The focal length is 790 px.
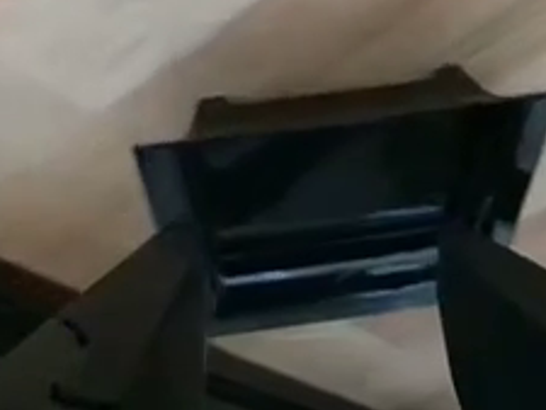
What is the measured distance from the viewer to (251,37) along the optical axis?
0.116m

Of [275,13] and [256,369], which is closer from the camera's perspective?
[275,13]

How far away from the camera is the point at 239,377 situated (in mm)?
202

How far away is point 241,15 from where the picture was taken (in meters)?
0.112

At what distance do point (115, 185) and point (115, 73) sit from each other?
0.029 metres

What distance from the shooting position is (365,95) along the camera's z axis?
0.126 metres

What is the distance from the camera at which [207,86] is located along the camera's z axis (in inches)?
4.86

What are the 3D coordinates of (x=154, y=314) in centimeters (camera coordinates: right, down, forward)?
(-1.2, 1.0, 7.7)

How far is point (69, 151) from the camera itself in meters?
0.133

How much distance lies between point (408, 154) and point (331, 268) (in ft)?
0.085

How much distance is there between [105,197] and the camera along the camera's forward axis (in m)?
0.145

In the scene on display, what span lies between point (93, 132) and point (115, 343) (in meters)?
0.064

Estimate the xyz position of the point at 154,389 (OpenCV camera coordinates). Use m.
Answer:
(-0.011, 0.017, 0.073)

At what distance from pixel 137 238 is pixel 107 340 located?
0.281 ft

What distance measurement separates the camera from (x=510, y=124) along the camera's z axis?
0.388 feet

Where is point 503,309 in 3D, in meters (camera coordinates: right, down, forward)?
(0.024, 0.011, 0.086)

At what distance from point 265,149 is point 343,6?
24mm

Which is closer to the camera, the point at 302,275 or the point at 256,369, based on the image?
the point at 302,275

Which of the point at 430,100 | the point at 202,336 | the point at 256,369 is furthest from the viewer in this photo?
the point at 256,369

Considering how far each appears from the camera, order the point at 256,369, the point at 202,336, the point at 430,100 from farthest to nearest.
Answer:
1. the point at 256,369
2. the point at 430,100
3. the point at 202,336

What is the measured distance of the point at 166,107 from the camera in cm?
12.7

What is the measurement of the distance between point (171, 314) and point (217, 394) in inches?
4.73
